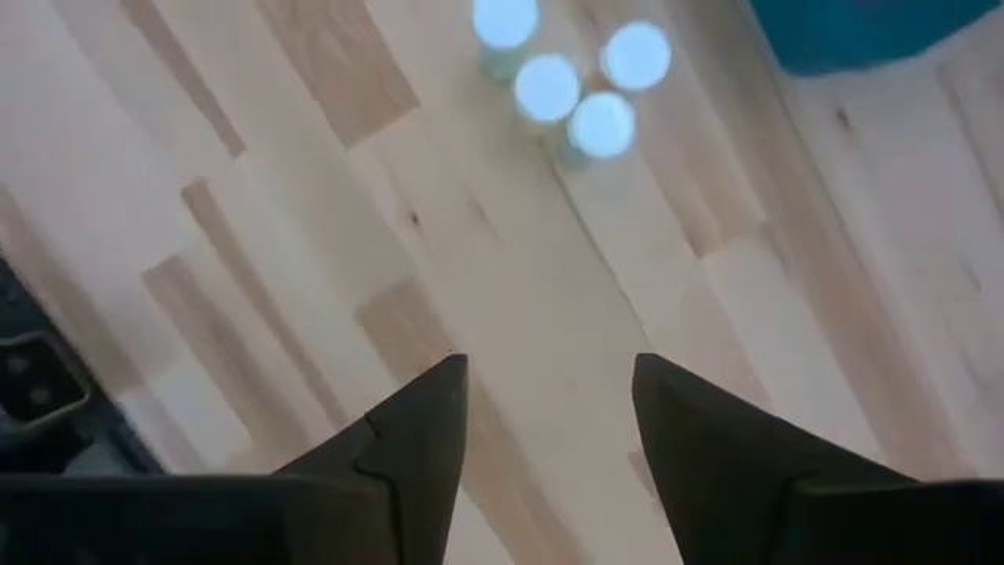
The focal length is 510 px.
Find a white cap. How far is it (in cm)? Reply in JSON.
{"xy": [636, 57], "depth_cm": 20.4}
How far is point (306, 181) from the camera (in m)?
0.268
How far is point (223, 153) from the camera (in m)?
0.265
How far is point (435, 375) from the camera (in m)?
0.093
